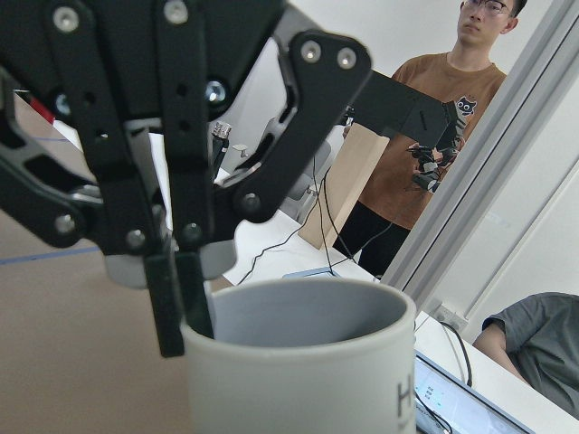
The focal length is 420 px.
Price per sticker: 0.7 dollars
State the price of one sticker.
0.7 dollars
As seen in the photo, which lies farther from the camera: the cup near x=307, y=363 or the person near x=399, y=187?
the person
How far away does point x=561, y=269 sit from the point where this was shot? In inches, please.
82.8 in
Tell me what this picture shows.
A black mechanical gripper is at the rim of a white cup, with a man in a brown T-shirt standing in the background and part of another person at the right.
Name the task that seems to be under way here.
Gripping a cup by its rim
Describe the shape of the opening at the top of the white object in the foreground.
The opening is round.
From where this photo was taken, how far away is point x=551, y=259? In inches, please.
83.4 in
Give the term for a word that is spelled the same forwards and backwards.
A palindrome
